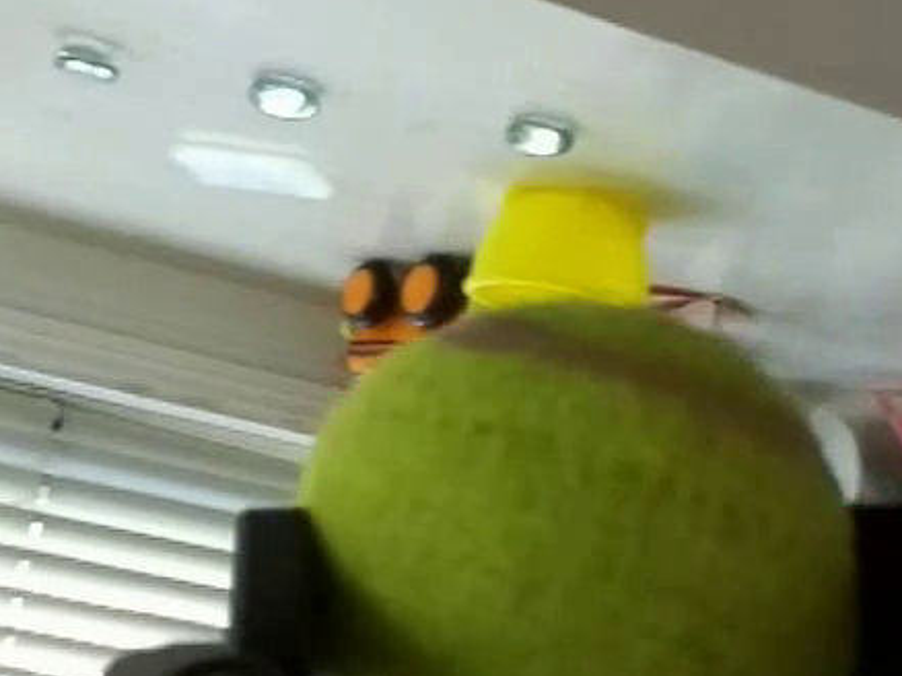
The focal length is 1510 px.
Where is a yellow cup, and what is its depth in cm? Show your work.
Pixel: (563, 246)
Edges: (479, 246), (645, 240)
Span in pixels = sqrt((645 - 479)**2 + (246 - 240)**2) = 166 px
Physical span ~ 5.3 cm
Depth = focal length * physical span / span in pixels = 1510 * 5.3 / 166 = 48.2 cm
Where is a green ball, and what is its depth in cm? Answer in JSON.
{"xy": [583, 541], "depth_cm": 13.9}
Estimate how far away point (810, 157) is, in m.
0.406
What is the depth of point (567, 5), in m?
0.340
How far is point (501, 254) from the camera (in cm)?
49.0
